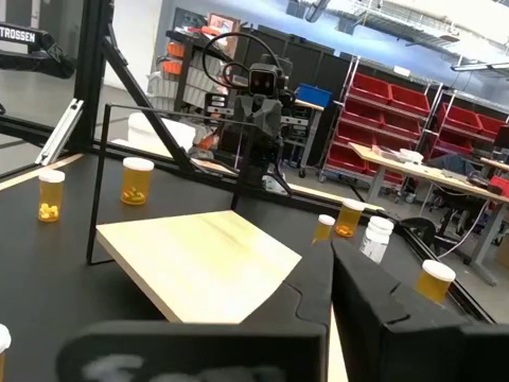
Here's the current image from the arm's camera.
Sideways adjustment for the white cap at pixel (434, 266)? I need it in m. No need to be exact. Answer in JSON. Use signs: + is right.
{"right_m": 0.19}
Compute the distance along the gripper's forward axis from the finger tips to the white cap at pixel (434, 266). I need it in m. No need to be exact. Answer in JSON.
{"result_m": 0.33}
